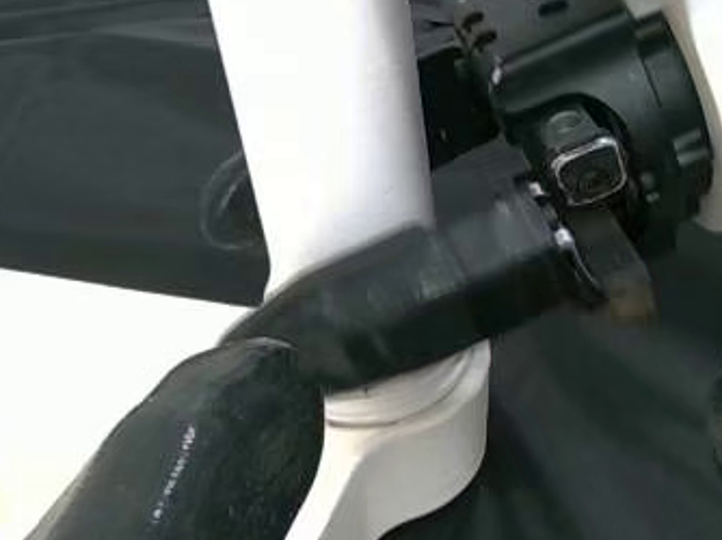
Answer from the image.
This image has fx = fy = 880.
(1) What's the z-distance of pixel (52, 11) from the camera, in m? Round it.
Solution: About 0.47 metres.
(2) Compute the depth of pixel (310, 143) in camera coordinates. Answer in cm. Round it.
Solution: About 16 centimetres.
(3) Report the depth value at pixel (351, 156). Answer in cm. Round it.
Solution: About 16 centimetres.
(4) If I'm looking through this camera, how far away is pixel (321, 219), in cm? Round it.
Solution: About 17 centimetres.
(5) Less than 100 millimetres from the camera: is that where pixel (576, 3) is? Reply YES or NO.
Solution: NO.
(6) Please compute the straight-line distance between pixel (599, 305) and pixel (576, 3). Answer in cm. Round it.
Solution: About 6 centimetres.
